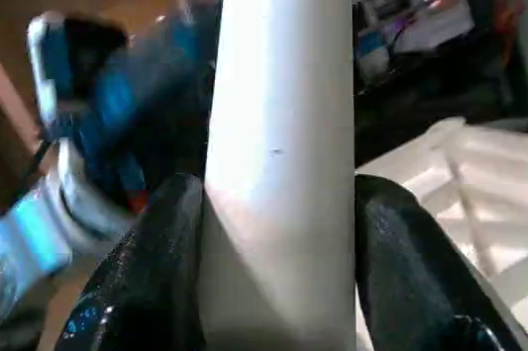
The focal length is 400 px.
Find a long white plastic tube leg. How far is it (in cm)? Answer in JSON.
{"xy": [276, 297], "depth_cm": 8.2}
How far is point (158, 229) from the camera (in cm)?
7.6
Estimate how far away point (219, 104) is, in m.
0.104
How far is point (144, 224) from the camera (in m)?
0.078
